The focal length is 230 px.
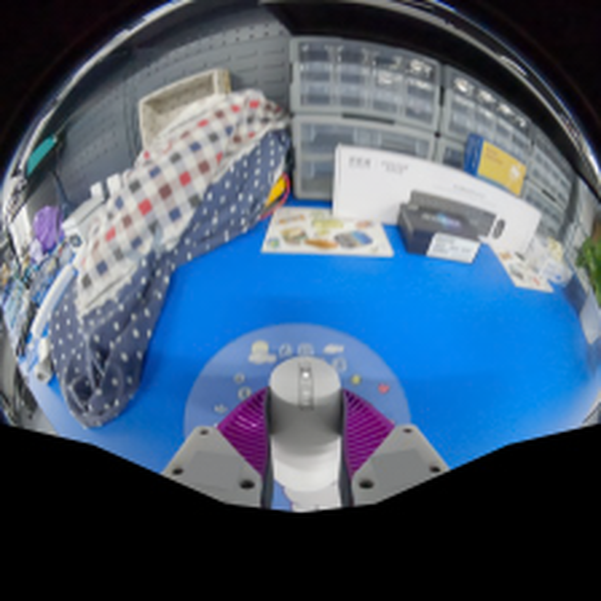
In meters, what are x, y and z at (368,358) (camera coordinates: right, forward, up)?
(0.070, 0.232, -0.061)

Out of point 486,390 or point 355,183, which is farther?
point 355,183

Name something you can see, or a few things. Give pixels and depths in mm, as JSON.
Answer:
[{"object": "blue counter", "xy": [350, 309], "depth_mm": 281}]

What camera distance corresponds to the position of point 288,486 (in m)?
0.145

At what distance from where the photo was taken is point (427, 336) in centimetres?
25.1

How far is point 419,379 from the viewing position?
0.216 meters

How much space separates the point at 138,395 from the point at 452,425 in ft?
1.125

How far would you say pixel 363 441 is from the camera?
9.1 centimetres

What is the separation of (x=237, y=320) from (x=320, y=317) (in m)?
0.099

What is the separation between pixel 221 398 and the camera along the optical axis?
0.206m

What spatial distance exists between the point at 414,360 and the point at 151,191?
0.400m

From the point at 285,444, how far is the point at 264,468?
5.9 centimetres

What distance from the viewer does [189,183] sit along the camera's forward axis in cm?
28.6

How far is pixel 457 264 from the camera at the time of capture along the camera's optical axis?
0.342 m

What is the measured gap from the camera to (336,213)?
1.359ft

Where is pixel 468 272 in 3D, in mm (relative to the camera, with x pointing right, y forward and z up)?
(289, 328, 47)

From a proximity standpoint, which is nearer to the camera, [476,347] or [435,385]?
[435,385]

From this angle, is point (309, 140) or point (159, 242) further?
point (309, 140)
